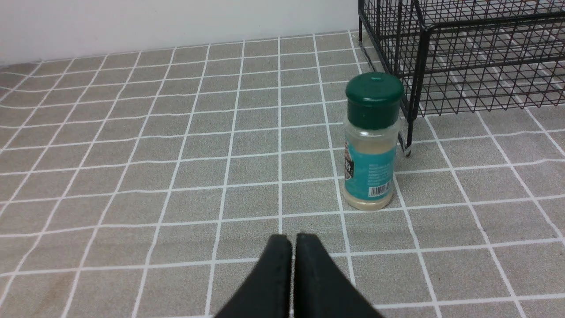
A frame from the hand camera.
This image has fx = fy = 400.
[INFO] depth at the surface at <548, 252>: 10.7 in
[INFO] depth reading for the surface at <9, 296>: 10.8 in
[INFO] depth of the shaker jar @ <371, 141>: 10.6 in
